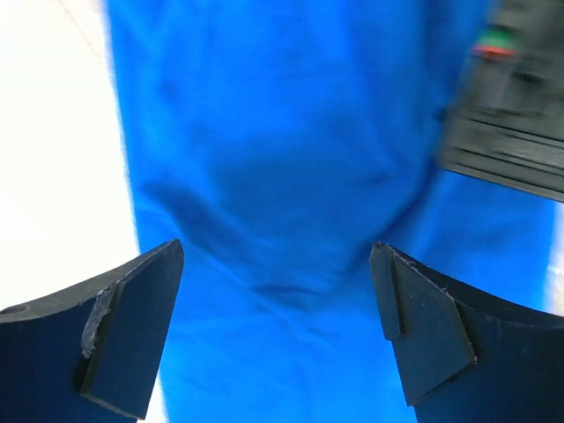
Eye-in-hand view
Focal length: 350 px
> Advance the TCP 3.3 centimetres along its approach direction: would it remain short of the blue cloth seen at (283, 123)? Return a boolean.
True
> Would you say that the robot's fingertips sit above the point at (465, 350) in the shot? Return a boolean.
True
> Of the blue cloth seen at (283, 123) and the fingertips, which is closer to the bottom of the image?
The fingertips
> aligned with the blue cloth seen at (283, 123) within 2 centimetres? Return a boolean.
False
